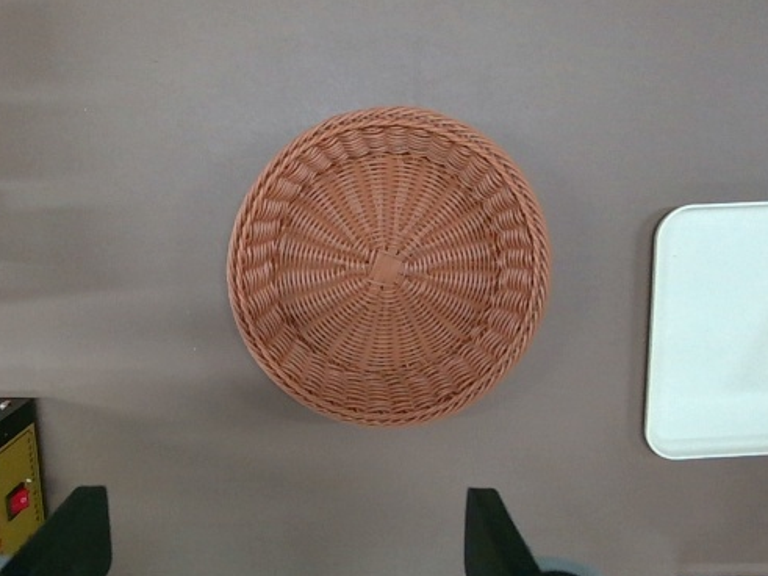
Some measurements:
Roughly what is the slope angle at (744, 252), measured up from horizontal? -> 1°.
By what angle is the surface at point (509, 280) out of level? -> 51°.
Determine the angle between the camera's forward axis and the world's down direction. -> 10°.
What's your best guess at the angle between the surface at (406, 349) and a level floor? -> 2°.
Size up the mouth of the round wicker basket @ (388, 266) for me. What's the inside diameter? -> 27.5 centimetres.
